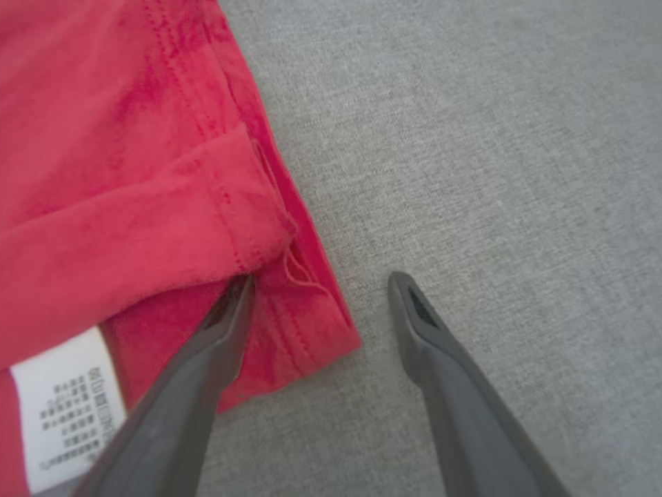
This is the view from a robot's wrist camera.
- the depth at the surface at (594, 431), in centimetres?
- It's about 9.1 cm away.
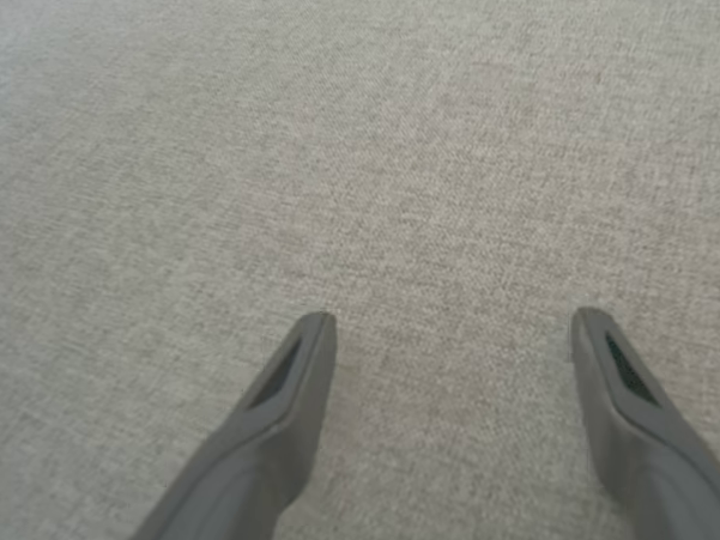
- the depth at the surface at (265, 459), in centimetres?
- It's about 8.6 cm away.
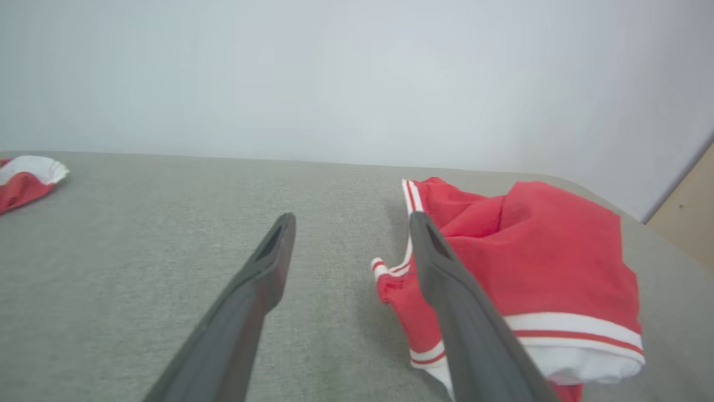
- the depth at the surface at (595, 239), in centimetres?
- It's about 19.8 cm away.
